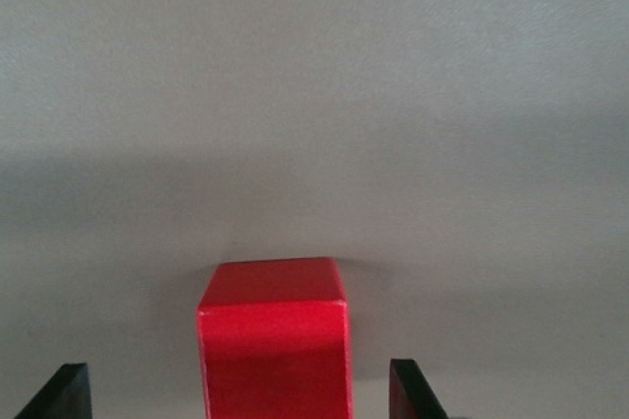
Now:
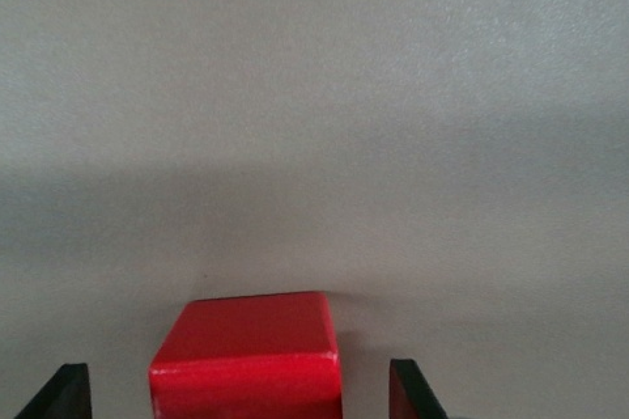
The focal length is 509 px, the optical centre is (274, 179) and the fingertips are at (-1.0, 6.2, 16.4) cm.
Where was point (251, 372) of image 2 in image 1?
[278, 315]
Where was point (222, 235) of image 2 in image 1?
[249, 208]
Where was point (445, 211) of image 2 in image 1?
[437, 192]
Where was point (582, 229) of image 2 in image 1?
[552, 211]
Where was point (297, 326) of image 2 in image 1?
[314, 283]
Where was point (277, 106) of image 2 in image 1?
[298, 101]
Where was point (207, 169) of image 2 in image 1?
[237, 153]
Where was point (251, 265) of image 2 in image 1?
[273, 234]
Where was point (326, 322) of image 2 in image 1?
[337, 280]
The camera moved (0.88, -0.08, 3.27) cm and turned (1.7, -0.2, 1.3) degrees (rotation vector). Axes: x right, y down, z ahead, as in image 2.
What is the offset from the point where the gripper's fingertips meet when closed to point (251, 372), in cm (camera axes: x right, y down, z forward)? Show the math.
In image 1: (278, 315)
Lens distortion: small
Corrected for the turn = (278, 315) rotated by (-1.7, 0.2, -1.3) degrees = (283, 331)
Shift in y = 331 − 372 = -41 px
Pixels from centre = 331 − 179 = 152 px
Depth = (focal length × move down − pixels from centre × move ahead) ÷ shift = (509 × (-0.08) − 152 × 3.27) ÷ (-41) = (-40.72 − 497.04) ÷ (-41) = -537.76 ÷ (-41) = 13.1 cm
Right of the camera = (x − centre x) × depth ÷ focal length = (251 − 274) × 13.1 ÷ 509 = -0.6 cm
Down from the camera = (y − centre y) × depth ÷ focal length = (372 − 179) × 13.1 ÷ 509 = 5.0 cm
From the fingertips = (right, down, depth) − fingertips = (-0.6, 5.0, 13.1) − (-1.0, 6.2, 16.4) = (0.4, -1.2, -3.3) cm
Between the fingers? maybe
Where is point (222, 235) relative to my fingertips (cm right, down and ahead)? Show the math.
In image 1: (249, 208)
Lens distortion: small
Corrected for the turn = (249, 208) rotated by (-1.7, 0.2, -1.3) degrees = (252, 224)
Shift in x = 252 − 222 = 30 px
Pixels from centre = 252 − 274 = -22 px
Depth = (focal length × move right − pixels from centre × move ahead) ÷ shift = (509 × 0.88 − (-22) × 3.27) ÷ 30 = (447.92 − (-71.94)) ÷ 30 = 519.86 ÷ 30 = 17.3 cm
Right of the camera = (x − centre x) × depth ÷ focal length = (222 − 274) × 17.3 ÷ 509 = -1.8 cm
Down from the camera = (y − centre y) × depth ÷ focal length = (235 − 179) × 17.3 ÷ 509 = 1.9 cm
From the fingertips = (right, down, depth) − fingertips = (-1.8, 1.9, 17.3) − (-1.0, 6.2, 16.4) = (-0.8, -4.3, 0.9) cm
Between the fingers? no
